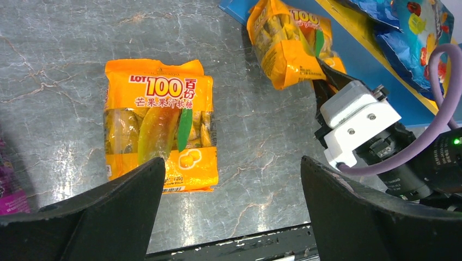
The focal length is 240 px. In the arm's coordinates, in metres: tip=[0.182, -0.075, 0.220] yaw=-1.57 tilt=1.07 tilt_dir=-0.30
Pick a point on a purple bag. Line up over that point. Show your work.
Purple bag: pixel (13, 198)
Spot straight below the gripper: (174, 159)
Error right in the picture ≈ -0.150 m
Error up in the picture ≈ -0.037 m
Picture right, in the arm's axes = (cos(yaw), sin(yaw)) = (cos(-1.57), sin(-1.57)) = (0.001, -1.000)
Picture up, in the arm's axes = (-sin(yaw), cos(yaw)) = (1.000, 0.001)
Move = error right * picture right + error up * picture up = -0.150 * (0.001, -1.000) + (-0.037) * (1.000, 0.001) = (-0.037, 0.150) m
Goal = tip + move = (0.182, -0.075) + (-0.037, 0.150) = (0.145, 0.075) m
Distance to move = sqrt((-0.037)^2 + 0.150^2) = 0.154 m
Lined up before the move (within 0.02 m)? 0.154 >= 0.02, so no
